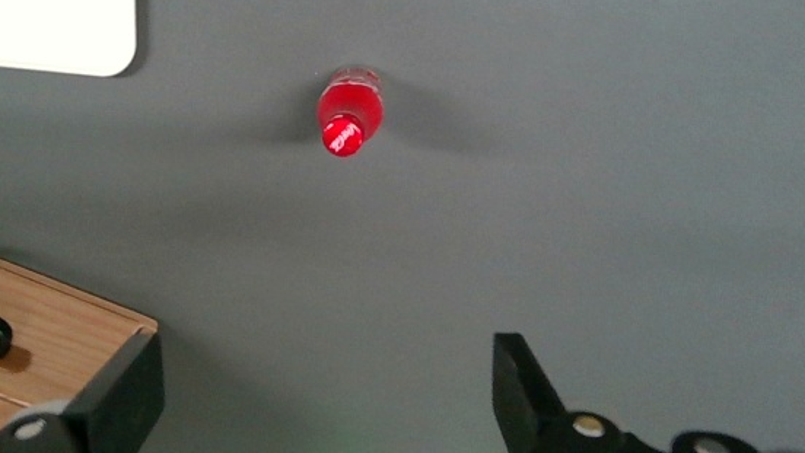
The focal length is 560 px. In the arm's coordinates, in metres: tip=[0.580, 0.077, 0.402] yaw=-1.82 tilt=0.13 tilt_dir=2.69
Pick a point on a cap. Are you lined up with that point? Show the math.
Cap: pixel (341, 134)
Going straight down, the gripper lands at: (352, 141)
Offset right in the picture ≈ -0.007 m
Offset up in the picture ≈ 0.006 m
Picture right, in the arm's axes = (cos(yaw), sin(yaw)) = (cos(-1.82), sin(-1.82)) = (-0.247, -0.969)
Picture up, in the arm's axes = (-sin(yaw), cos(yaw)) = (0.969, -0.247)
Move = offset right × picture right + offset up × picture up = -0.007 × (-0.247, -0.969) + 0.006 × (0.969, -0.247) = (0.008, 0.005) m
Target = tip + move = (0.580, 0.077) + (0.008, 0.005) = (0.588, 0.082) m
Distance to move = √(0.008² + 0.005²) = 0.009 m
Lined up (within 0.02 m)? 0.009 < 0.02, so yes
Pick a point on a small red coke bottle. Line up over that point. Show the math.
Small red coke bottle: pixel (352, 102)
Going straight down, the gripper lands at: (352, 141)
Offset right in the picture ≈ -0.001 m
Offset up in the picture ≈ 0.019 m
Picture right, in the arm's axes = (cos(yaw), sin(yaw)) = (cos(-1.82), sin(-1.82)) = (-0.247, -0.969)
Picture up, in the arm's axes = (-sin(yaw), cos(yaw)) = (0.969, -0.247)
Move = offset right × picture right + offset up × picture up = -0.001 × (-0.247, -0.969) + 0.019 × (0.969, -0.247) = (0.019, -0.004) m
Target = tip + move = (0.580, 0.077) + (0.019, -0.004) = (0.599, 0.073) m
Distance to move = √(0.019² + (-0.004)²) = 0.019 m
Lined up before the move (within 0.02 m)? 0.019 < 0.02, so yes
